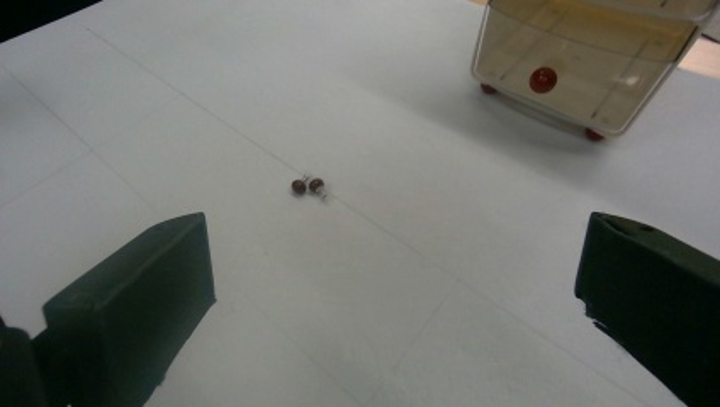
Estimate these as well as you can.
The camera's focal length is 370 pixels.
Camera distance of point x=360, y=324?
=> 8.6 inches
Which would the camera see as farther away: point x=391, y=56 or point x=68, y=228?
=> point x=391, y=56
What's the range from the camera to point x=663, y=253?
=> 2.7 inches
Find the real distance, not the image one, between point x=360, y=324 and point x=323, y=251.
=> 2.2 inches
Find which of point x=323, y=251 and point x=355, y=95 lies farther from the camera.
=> point x=355, y=95
